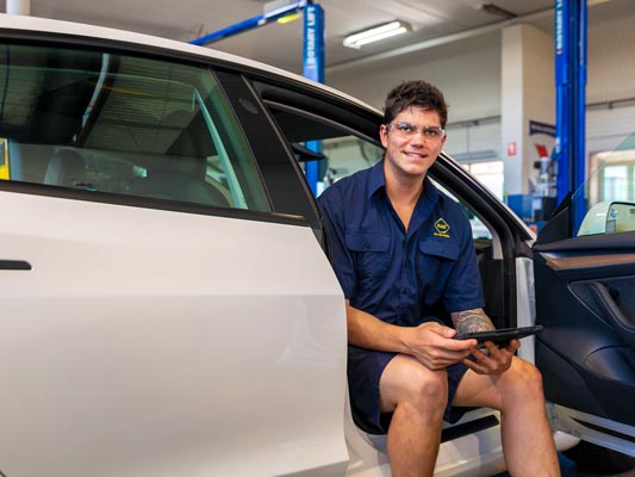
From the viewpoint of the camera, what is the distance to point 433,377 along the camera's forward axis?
4.94 feet

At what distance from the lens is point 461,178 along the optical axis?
2.01 metres

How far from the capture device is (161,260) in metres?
1.14

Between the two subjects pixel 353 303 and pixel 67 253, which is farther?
pixel 353 303

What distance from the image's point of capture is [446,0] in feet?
30.0

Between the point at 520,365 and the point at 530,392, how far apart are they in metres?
0.08

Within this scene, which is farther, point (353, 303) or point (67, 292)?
point (353, 303)

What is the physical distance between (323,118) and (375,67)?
11.3m

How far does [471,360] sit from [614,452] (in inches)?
43.0

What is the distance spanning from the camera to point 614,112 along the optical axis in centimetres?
1044

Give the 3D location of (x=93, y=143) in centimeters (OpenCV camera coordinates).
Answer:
(-45, -19, 126)

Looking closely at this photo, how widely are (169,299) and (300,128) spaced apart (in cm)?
124

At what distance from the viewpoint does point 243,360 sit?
1189 mm

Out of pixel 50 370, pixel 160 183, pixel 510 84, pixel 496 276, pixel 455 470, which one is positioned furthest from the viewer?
pixel 510 84

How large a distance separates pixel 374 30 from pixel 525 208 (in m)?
3.92

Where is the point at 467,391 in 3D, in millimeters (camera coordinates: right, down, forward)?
(405, 413, 1692)

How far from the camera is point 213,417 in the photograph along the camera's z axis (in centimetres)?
118

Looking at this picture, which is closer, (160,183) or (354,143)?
(160,183)

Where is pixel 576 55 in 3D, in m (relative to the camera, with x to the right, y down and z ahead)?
(2.11, -1.49, 5.13)

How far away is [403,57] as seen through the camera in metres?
12.0

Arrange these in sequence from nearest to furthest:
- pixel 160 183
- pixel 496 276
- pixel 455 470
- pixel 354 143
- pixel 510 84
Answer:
pixel 160 183, pixel 455 470, pixel 496 276, pixel 510 84, pixel 354 143

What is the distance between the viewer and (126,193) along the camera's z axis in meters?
1.21

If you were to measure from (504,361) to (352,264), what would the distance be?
46 cm
